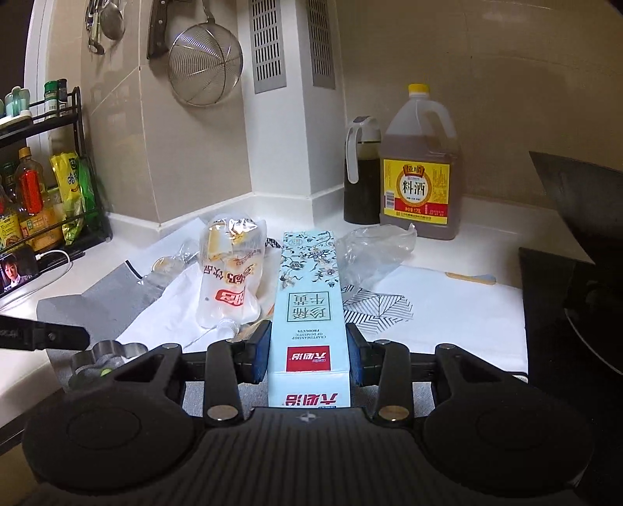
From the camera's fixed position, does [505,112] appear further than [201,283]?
Yes

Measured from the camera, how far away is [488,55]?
1.162 feet

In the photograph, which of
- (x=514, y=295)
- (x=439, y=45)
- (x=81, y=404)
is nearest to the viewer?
(x=81, y=404)

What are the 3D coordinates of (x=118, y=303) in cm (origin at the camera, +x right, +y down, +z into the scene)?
(-24.6, 5.3, 31.4)

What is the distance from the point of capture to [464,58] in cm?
38.3

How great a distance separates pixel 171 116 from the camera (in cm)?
41.0

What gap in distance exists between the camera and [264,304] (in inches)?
11.33

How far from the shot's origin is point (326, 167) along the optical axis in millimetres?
550

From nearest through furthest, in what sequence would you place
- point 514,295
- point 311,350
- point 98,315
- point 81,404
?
point 81,404
point 311,350
point 514,295
point 98,315

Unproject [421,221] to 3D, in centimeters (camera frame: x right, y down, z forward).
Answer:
(18.2, -6.8, 45.2)

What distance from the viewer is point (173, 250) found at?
432 millimetres

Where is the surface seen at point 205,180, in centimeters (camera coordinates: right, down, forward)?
(-19.5, -15.3, 50.2)

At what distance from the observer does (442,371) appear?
7.5 centimetres

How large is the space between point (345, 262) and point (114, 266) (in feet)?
1.385

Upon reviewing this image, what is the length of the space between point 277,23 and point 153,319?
531 millimetres

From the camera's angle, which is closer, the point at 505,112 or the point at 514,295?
the point at 514,295

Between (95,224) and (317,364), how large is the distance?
0.722 m

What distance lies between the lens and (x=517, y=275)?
328mm

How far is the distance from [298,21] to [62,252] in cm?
67.8

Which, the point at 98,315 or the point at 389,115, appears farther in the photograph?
the point at 389,115

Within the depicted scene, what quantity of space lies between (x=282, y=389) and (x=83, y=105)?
89.1cm

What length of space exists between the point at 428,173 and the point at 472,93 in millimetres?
204

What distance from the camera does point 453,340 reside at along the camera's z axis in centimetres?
21.3
